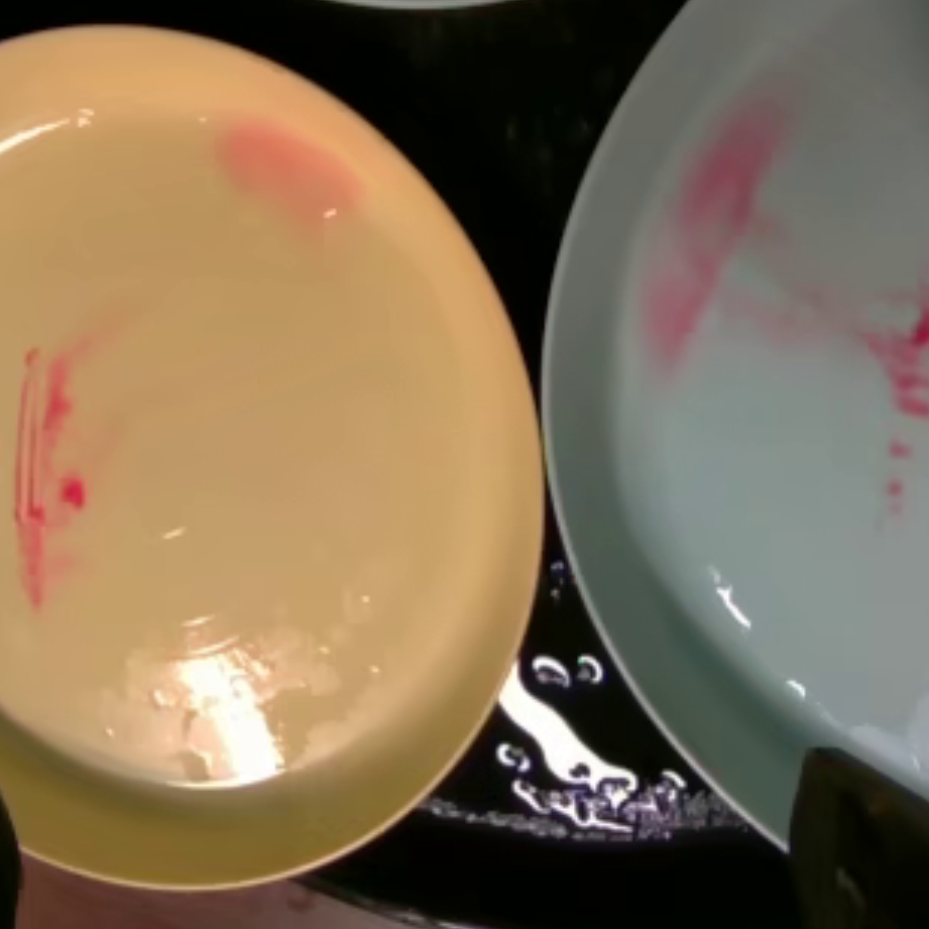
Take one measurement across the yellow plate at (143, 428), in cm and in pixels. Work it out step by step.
True size ≈ 18.4 cm
Edge pixels: (149, 31), (149, 888)
Size in the image = 888 - 31 = 857 px
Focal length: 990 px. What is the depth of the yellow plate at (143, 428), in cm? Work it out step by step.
Depth = focal length * true size / size in the image = 990 * 18.4 / 857 = 21.3 cm
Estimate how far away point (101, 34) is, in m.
0.187
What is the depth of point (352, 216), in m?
0.195
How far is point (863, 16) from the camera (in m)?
0.152
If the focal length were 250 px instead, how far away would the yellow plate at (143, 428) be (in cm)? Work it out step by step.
Depth = focal length * true size / size in the image = 250 * 18.4 / 857 = 5.4 cm
